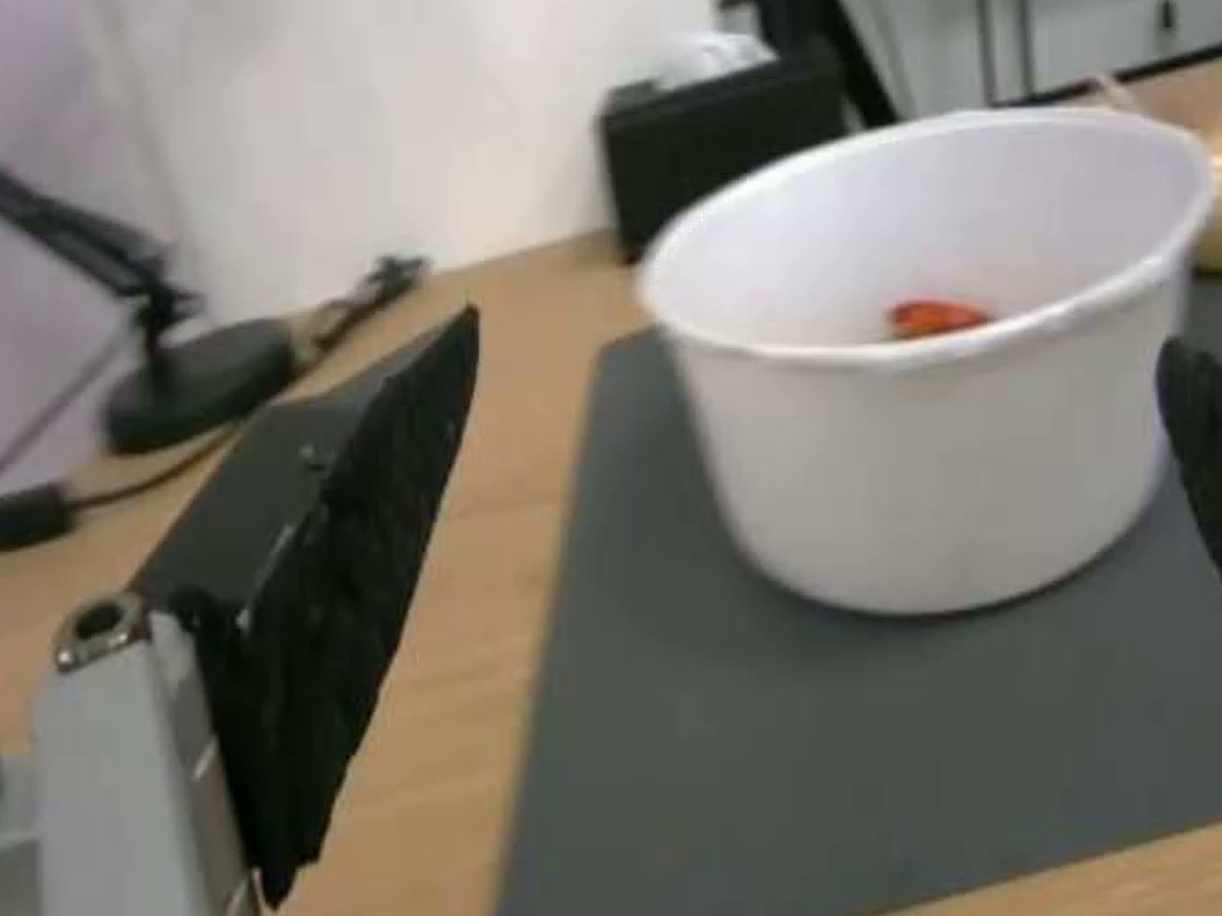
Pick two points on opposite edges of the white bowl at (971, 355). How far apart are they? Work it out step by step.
Real size ≈ 17.6 cm
Edge pixels: (699, 438), (1184, 291)
Apparent size = √((1184 - 699)² + (438 - 291)²) = 507 px
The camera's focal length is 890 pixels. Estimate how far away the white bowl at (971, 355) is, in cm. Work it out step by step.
Depth = focal length · real size / apparent size = 890 · 17.6 / 507 = 30.9 cm
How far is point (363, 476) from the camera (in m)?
0.09
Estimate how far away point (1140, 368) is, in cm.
29.3
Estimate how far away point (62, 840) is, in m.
0.06
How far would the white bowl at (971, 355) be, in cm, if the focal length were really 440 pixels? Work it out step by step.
Depth = focal length · real size / apparent size = 440 · 17.6 / 507 = 15.3 cm
